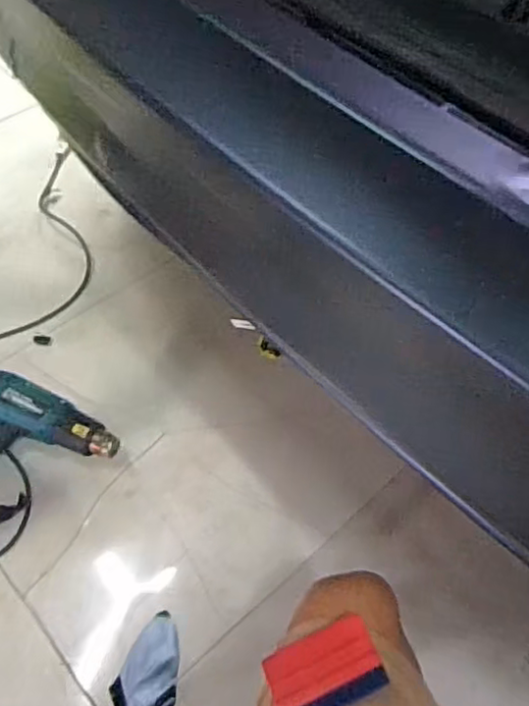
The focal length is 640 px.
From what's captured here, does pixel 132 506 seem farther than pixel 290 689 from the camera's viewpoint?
Yes

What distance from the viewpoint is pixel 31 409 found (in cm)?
101.1

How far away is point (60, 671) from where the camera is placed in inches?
33.24

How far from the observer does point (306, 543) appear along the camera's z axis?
93.1 cm

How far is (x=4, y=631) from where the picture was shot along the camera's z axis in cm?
86.9

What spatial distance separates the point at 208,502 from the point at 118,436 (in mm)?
186

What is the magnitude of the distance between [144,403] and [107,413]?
6.2 cm

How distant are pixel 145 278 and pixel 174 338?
0.142 meters

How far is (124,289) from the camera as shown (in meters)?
1.197

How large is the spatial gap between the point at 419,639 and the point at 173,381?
1.844 feet

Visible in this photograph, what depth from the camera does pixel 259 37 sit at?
0.413 m

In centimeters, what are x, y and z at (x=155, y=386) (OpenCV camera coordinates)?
(-18.5, 5.8, 110.2)

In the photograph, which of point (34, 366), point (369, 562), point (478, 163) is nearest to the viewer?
point (478, 163)

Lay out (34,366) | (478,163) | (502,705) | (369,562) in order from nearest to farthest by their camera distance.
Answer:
(478,163), (502,705), (369,562), (34,366)

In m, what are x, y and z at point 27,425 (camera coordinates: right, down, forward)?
(-0.365, 0.113, 1.011)

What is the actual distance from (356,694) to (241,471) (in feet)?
1.551

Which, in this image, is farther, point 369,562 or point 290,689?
point 369,562

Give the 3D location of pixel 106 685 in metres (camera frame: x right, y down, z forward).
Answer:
(-0.204, 0.432, 0.834)

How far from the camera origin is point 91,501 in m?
0.976

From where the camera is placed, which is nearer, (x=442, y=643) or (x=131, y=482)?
(x=442, y=643)

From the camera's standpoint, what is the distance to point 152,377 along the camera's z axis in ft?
3.650

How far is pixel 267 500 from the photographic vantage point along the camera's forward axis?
957mm

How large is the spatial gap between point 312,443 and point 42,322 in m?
0.552
